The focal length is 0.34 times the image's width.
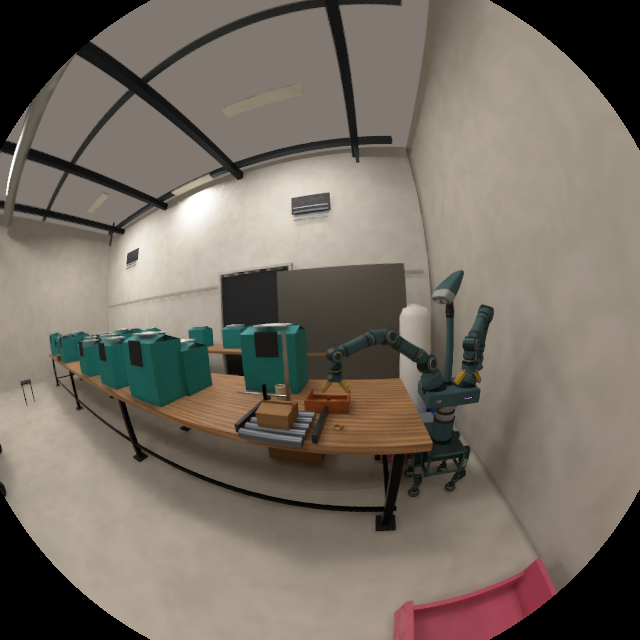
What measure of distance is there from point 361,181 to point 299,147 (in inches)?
52.39

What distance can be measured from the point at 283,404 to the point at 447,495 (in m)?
1.513

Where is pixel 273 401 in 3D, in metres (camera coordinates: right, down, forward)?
(-0.249, 0.436, 1.094)

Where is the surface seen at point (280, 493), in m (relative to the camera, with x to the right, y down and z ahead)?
(-0.325, 1.428, 1.378)

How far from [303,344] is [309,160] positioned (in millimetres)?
3654

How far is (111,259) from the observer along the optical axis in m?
4.837

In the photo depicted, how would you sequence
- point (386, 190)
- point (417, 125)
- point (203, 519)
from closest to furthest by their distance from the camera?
point (203, 519)
point (417, 125)
point (386, 190)

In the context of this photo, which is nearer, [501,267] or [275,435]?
[275,435]

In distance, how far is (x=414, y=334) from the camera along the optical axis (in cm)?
234.6

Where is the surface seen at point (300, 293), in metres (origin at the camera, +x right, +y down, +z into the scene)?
(-0.243, -0.330, 2.695)

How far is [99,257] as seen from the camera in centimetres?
443.7

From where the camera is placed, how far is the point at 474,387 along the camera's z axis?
1127mm

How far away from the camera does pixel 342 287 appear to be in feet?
8.506

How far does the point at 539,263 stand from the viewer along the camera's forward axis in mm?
816

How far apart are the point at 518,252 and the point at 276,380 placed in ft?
6.811

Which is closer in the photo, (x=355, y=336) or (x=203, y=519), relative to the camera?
(x=203, y=519)

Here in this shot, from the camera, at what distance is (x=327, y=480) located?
5.079 ft

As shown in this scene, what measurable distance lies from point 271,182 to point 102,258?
6.574 meters

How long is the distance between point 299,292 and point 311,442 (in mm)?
1984

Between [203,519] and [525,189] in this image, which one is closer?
[525,189]

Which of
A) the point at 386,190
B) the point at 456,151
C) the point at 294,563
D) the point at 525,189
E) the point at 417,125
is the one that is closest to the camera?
the point at 294,563

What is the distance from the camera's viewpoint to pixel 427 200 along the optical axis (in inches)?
107.89

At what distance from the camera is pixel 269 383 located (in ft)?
5.533
